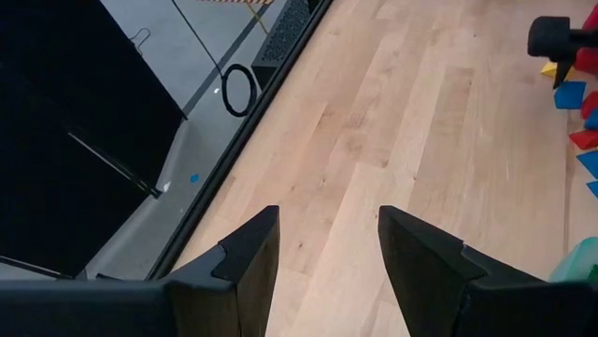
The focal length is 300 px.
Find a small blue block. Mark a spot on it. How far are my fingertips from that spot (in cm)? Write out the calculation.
Where the fingertips would meet: pixel (329, 224), depth ≈ 11.0 cm
Small blue block: pixel (570, 92), depth ≈ 44.5 cm
Ahead = object depth − fingertip depth = 44.5 − 11.0 = 33.5 cm
Right of the fingertips ≈ 38.9 cm
Down from the fingertips ≈ -13.7 cm
Distance = √(ahead² + right² + down²) = √(33.5² + 38.9² + (-13.7)²) = 53.1 cm
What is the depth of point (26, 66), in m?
1.020
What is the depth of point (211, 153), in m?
1.717
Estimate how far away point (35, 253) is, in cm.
126.1
